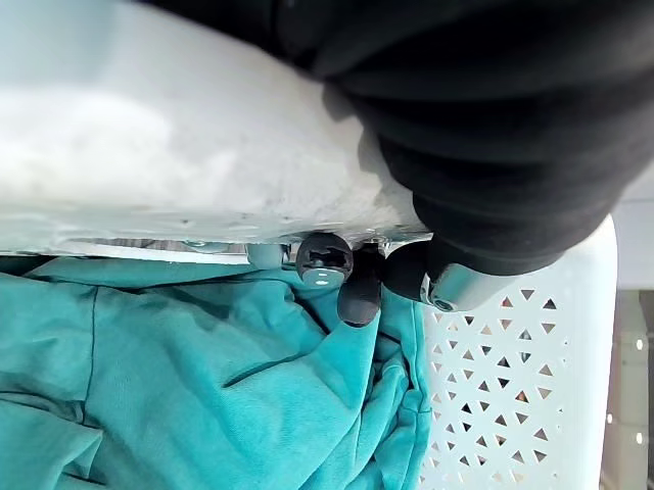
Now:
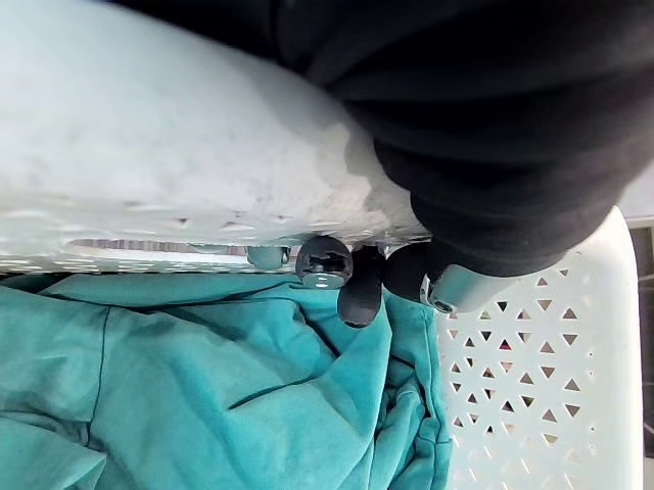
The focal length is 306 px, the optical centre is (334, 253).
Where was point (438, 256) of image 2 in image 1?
on the gripper
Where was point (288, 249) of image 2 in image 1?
on the gripper
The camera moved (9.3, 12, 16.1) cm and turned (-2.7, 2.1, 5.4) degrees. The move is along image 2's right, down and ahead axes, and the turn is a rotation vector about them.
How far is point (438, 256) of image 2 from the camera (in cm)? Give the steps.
Match in image 1: it moves with the camera, so can't triangulate
Depth: about 9.7 cm
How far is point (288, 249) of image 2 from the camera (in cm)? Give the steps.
Match in image 1: it moves with the camera, so can't triangulate
Depth: about 12.2 cm
